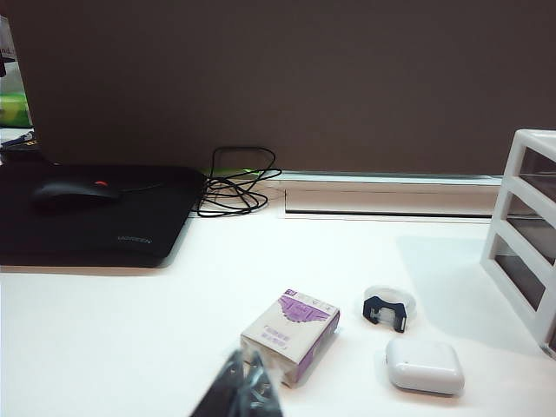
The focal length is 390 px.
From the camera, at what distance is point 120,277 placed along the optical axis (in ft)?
1.426

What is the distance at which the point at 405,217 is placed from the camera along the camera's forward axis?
58.8cm

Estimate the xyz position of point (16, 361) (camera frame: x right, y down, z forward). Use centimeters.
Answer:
(-22.0, 12.4, 32.2)

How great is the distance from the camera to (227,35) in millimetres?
599

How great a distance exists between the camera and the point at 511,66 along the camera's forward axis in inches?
23.79

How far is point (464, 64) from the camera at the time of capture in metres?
0.605

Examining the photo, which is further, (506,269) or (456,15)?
(456,15)

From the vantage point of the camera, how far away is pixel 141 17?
59.2 centimetres

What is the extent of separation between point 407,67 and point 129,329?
529mm

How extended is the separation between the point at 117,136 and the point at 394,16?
1.591 feet

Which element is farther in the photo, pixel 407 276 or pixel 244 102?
pixel 244 102

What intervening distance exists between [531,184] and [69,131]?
26.98 inches

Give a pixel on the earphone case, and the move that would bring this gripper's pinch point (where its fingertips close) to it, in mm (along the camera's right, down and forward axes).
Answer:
(424, 364), offset (115, 80, 207)

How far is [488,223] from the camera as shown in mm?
575

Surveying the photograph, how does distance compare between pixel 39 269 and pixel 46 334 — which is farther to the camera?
pixel 39 269

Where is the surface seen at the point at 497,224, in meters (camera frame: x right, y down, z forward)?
(0.232, 0.016, 0.435)

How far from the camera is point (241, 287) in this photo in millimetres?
421

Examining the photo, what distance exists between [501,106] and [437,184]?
156 mm
